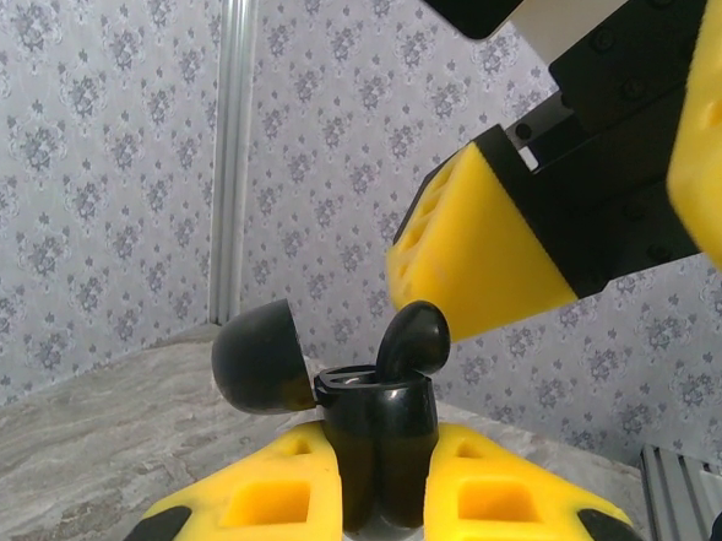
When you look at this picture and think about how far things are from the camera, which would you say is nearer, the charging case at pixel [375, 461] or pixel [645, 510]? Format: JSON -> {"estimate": "charging case at pixel [375, 461]"}
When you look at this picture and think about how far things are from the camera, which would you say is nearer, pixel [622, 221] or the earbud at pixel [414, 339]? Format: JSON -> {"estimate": "earbud at pixel [414, 339]"}
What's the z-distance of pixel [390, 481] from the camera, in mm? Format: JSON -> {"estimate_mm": 79}
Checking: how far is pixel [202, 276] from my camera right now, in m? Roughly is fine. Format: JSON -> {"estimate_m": 0.86}
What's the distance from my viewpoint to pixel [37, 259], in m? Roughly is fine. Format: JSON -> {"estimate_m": 0.58}
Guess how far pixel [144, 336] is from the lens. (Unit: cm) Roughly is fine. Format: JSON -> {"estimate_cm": 76}
